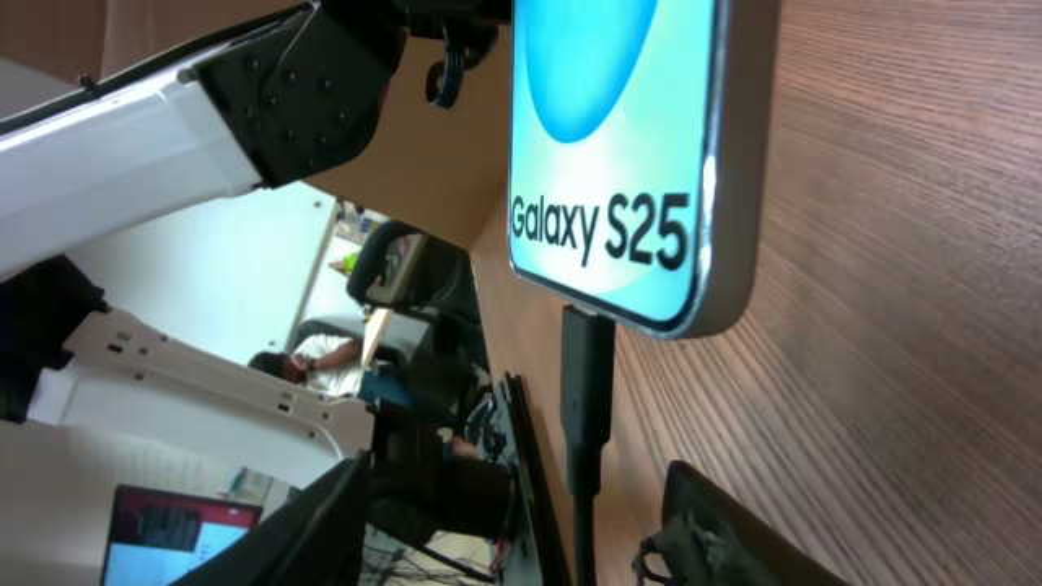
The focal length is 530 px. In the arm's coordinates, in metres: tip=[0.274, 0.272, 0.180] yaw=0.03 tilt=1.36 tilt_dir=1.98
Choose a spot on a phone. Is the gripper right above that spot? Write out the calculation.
Phone: at (645, 72)
Where the gripper would land: (572, 497)
Gap right in the picture ≈ 0.064 m
Gap up in the picture ≈ 0.023 m
Picture right, in the arm's axes = (cos(yaw), sin(yaw)) = (cos(0.03), sin(0.03)) = (1.000, 0.030)
Picture up, in the arm's axes = (-sin(yaw), cos(yaw)) = (-0.030, 1.000)
Move = gap right × picture right + gap up × picture up = 0.064 × (1.000, 0.030) + 0.023 × (-0.030, 1.000) = (0.063, 0.025) m
New position = tip + move = (0.274, 0.272) + (0.063, 0.025) = (0.337, 0.297) m
Length of the move = √(0.063² + 0.025²) = 0.068 m
Lined up (within 0.02 m)? 0.068 ≥ 0.02, so no
